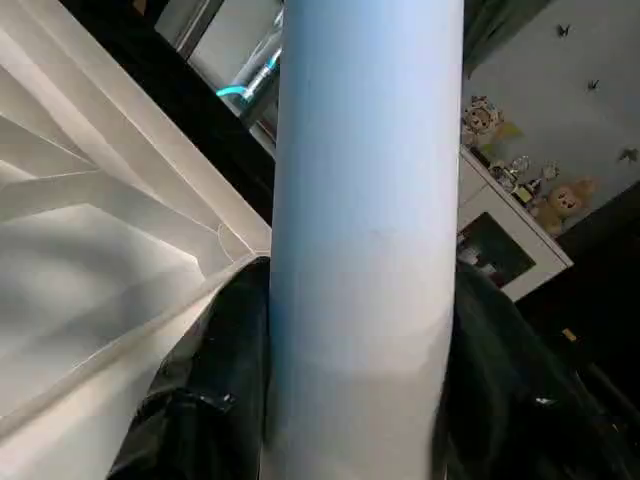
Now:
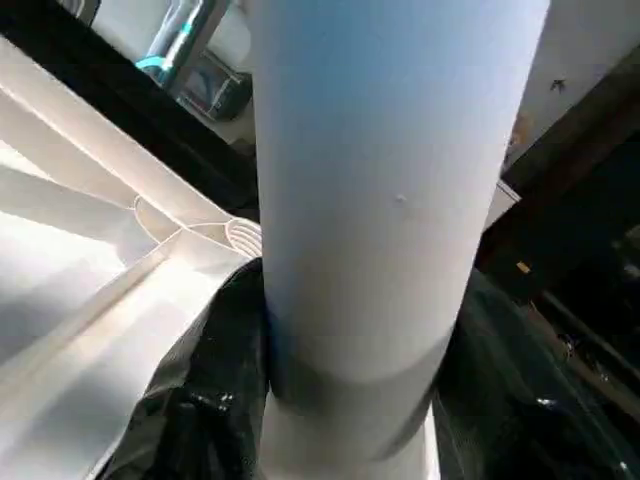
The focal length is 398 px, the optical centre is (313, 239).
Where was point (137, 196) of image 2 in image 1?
[220, 222]
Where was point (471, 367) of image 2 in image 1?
on the gripper
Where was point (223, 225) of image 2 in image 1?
hidden
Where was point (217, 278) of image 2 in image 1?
hidden
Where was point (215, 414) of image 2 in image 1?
on the gripper
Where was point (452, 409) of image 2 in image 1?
on the gripper
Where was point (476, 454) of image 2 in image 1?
on the gripper
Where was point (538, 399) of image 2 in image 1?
on the gripper
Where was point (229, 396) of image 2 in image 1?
on the gripper
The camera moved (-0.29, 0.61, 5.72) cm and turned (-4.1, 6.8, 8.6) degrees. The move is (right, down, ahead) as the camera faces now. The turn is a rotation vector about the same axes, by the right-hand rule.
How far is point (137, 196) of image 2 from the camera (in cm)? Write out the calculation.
Same point in image 1: (220, 222)
Lens distortion: small
With the camera's turn undone = (220, 222) rotated by (4.1, -6.8, -8.6) degrees = (164, 211)
Shift in x = 164 - 137 = 27 px
Pixels from centre = 164 - 313 = -149 px
Depth = (focal length · move right - pixels from centre · move ahead) / shift = (398 · (-0.29) - (-149) · 5.72) / 27 = (-115.42 - (-852.28)) / 27 = 736.86 / 27 = 27.3 cm
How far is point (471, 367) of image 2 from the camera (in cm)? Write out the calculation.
Same point in image 1: it moves with the camera, so can't triangulate
Depth by eye ≈ 7.4 cm
